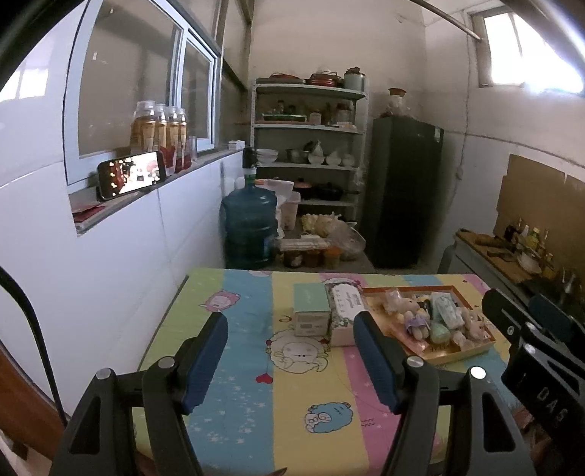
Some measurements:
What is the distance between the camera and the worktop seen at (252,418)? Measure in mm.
262
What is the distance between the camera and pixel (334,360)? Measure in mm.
369
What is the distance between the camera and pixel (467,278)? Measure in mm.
624
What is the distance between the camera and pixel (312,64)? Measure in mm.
1859
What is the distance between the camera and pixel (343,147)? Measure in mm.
2180
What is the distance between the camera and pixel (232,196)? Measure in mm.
1072
